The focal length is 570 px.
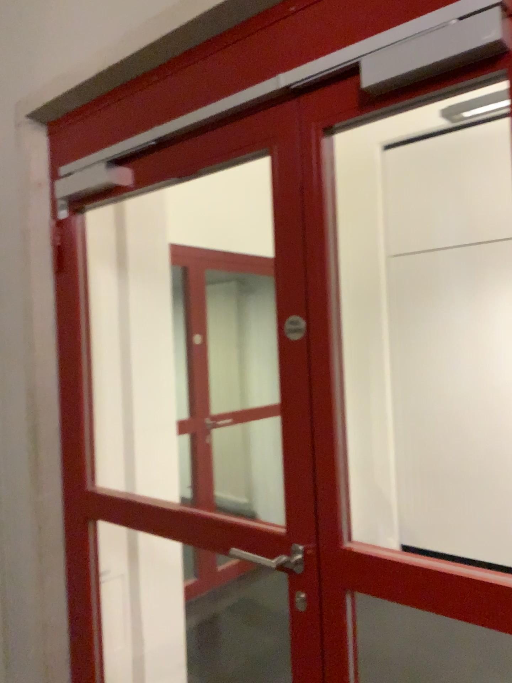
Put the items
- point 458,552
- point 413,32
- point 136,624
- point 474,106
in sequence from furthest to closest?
1. point 458,552
2. point 474,106
3. point 136,624
4. point 413,32

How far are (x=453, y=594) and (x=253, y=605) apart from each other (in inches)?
95.8

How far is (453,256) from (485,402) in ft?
3.23

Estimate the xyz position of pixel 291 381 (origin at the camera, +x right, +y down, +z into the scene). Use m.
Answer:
(0.09, 0.11, 1.36)

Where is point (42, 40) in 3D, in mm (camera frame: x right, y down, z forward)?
(-736, -1018, 1988)

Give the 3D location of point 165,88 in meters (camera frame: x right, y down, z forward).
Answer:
(-0.26, -0.70, 1.64)

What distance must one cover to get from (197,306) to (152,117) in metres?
1.52

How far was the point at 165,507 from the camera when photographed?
1.69 m

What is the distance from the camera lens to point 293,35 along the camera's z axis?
1.34 m

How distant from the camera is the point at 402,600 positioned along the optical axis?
1.22 meters

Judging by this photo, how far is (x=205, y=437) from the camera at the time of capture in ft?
9.99

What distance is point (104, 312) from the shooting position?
7.95ft

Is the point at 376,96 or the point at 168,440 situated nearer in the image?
the point at 376,96

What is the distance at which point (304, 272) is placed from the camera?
1374 mm

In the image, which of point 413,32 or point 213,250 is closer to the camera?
point 413,32

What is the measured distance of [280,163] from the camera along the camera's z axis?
137 centimetres

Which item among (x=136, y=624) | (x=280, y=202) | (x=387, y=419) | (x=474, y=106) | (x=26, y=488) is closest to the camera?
(x=280, y=202)

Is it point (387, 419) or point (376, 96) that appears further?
point (387, 419)

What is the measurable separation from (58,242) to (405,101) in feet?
4.26

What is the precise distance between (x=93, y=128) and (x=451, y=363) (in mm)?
2845

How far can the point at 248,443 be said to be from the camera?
4.70m

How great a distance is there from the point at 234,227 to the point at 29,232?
212 centimetres

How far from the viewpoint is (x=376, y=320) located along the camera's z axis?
4.19 metres
